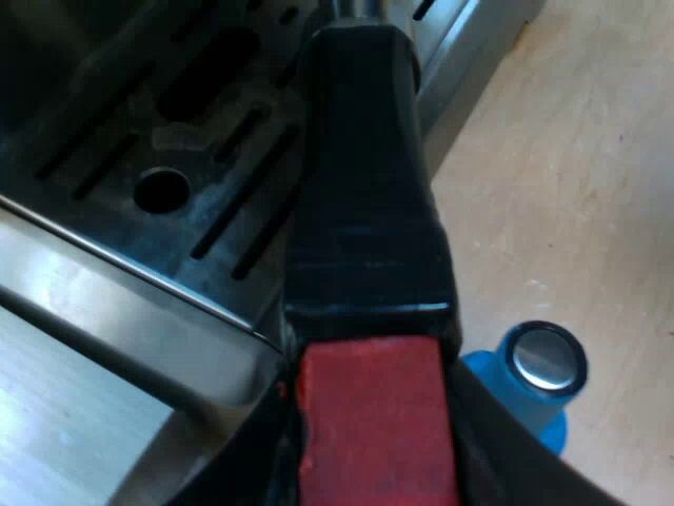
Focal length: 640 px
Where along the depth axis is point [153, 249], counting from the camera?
About 0.208 meters.
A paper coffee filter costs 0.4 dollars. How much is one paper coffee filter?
0.4 dollars
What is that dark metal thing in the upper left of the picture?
It looks like a metal drip tray with slots and holes cut into it.
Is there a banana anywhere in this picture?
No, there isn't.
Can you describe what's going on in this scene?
A gripper with a red patch is close to a black handle, seen from above. To the left is a dark slotted metal surface with a shiny metal edge, and to the right is a light wood-coloured surface. A blue object with a round silver top sits at the lower right.
